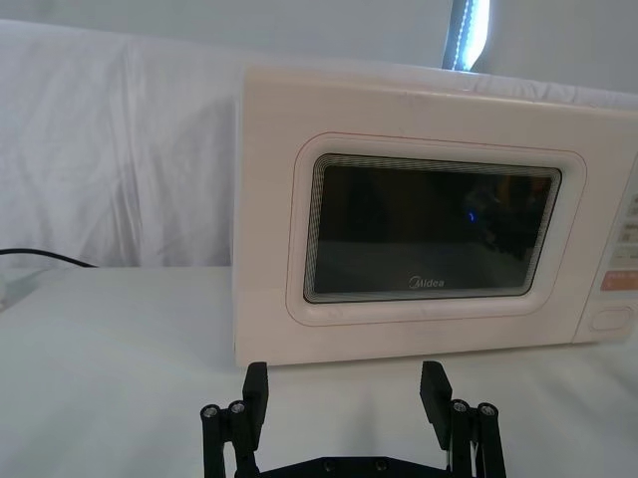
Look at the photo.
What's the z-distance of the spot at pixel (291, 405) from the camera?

About 310 millimeters

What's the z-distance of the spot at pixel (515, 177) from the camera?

About 335 millimeters

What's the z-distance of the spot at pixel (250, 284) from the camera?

About 304 millimeters

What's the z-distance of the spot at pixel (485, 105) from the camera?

About 300 millimeters

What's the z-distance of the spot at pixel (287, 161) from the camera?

About 278 millimeters

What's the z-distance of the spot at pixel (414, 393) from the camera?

About 336 millimeters

